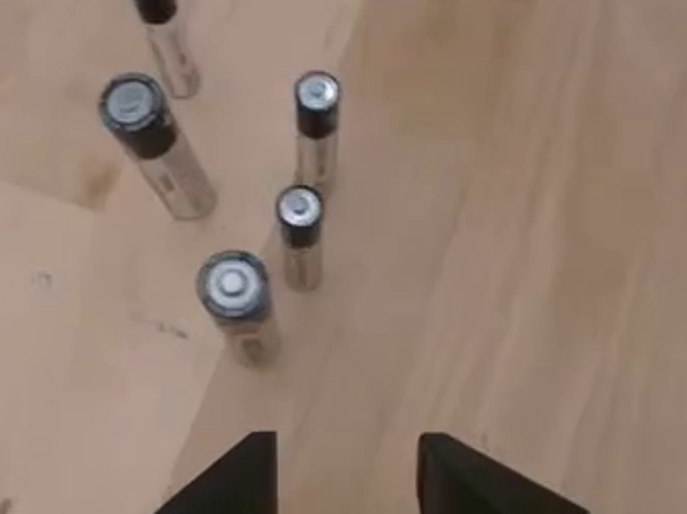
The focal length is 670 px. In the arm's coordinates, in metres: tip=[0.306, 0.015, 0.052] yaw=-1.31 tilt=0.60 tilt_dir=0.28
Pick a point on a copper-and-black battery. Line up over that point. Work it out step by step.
Copper-and-black battery: pixel (299, 208)
Spot straight below the gripper: (342, 485)
Gap right in the image ≈ -0.011 m
Gap up in the image ≈ 0.054 m
Image right, in the arm's axes = (cos(yaw), sin(yaw)) = (cos(-1.31), sin(-1.31)) = (0.258, -0.966)
Image up, in the arm's axes = (-sin(yaw), cos(yaw)) = (0.966, 0.258)
Move = gap right × image right + gap up × image up = -0.011 × (0.258, -0.966) + 0.054 × (0.966, 0.258) = (0.049, 0.025) m
New position = tip + move = (0.306, 0.015) + (0.049, 0.025) = (0.355, 0.040) m
Distance to move = √(0.049² + 0.025²) = 0.055 m
Lined up before moving (within 0.02 m)? 0.055 ≥ 0.02, so no
